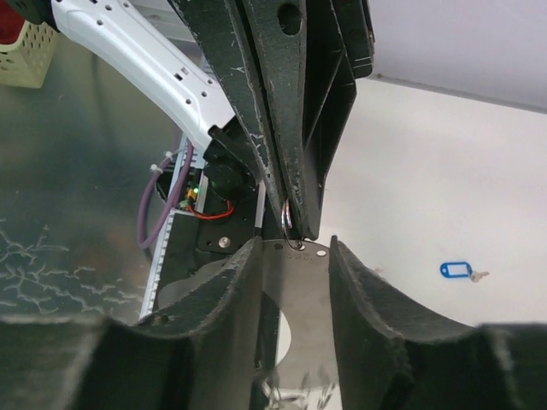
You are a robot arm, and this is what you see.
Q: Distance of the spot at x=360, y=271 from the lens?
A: about 10.5 cm
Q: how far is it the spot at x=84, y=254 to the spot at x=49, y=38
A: about 33.1 cm
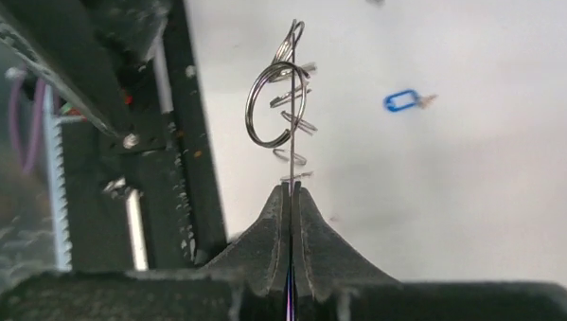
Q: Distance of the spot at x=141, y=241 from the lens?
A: about 41.7 cm
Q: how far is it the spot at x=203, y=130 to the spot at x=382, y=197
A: about 22.3 cm
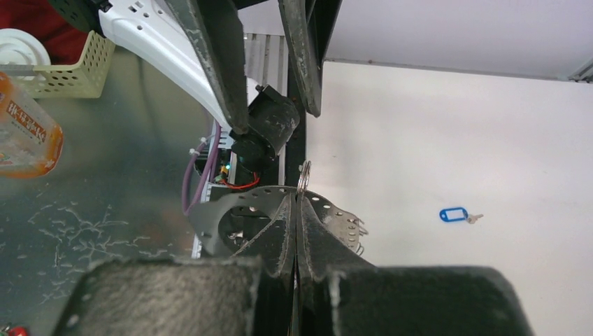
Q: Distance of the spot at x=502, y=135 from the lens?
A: about 58.6 cm
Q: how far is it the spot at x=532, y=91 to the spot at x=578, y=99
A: about 10.2 cm
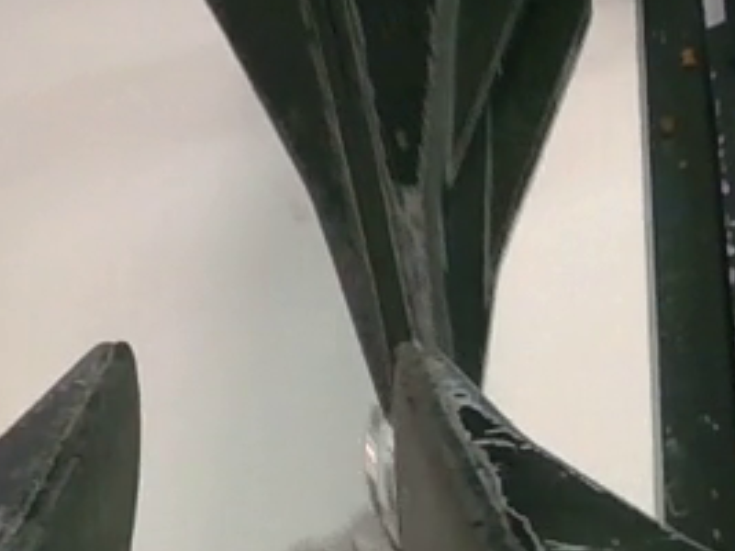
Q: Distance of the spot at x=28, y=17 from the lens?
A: about 87.6 cm
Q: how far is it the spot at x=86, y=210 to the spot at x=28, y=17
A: about 23.7 cm
